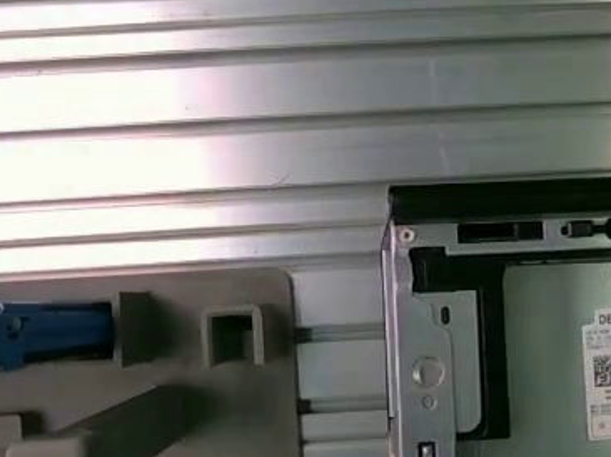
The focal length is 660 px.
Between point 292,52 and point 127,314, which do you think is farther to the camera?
point 292,52

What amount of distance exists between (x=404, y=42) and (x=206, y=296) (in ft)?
0.59

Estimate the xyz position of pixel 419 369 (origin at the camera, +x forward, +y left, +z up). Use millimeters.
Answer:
(194, -34, -42)

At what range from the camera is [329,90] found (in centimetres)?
37.8

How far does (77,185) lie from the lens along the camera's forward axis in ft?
1.27

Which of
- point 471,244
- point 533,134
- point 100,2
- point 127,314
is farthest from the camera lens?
point 100,2

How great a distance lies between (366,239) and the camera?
1.208ft

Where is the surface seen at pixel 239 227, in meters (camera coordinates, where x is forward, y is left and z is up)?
(0.376, 0.036, 0.000)

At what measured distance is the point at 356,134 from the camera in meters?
0.37

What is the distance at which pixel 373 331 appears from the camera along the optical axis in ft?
1.19

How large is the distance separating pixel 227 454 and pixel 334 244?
128 mm

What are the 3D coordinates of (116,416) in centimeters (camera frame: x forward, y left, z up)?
(27.9, 7.8, -7.8)

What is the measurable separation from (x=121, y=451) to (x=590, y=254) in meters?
0.19

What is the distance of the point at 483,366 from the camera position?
0.635 ft

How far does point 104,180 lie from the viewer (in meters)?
0.39

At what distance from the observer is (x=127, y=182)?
38.4 centimetres

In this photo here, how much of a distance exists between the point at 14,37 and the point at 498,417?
343 millimetres

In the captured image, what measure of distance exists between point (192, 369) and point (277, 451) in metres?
0.06

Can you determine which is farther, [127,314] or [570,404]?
[127,314]

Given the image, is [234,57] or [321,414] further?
[234,57]

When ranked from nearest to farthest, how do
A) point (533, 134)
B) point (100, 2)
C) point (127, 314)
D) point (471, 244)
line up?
1. point (471, 244)
2. point (127, 314)
3. point (533, 134)
4. point (100, 2)

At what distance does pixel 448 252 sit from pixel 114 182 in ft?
0.79

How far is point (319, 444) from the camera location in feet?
1.18
